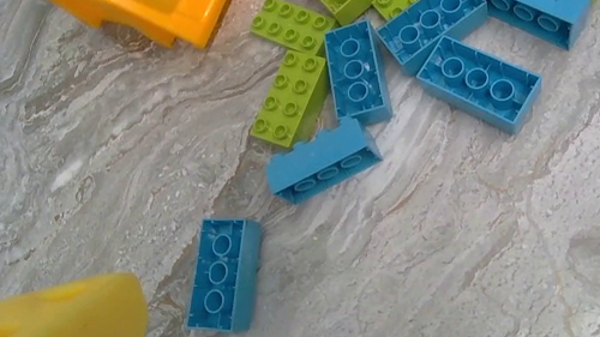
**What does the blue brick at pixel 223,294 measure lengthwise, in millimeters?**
It's about 63 mm long.

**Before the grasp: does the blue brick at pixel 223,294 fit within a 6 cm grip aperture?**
yes

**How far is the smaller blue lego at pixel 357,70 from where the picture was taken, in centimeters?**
The smaller blue lego at pixel 357,70 sits about 30.4 cm away.

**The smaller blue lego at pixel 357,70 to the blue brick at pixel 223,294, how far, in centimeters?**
Just about 15.7 cm.

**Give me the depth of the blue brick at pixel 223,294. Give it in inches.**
It's about 10.7 in away.

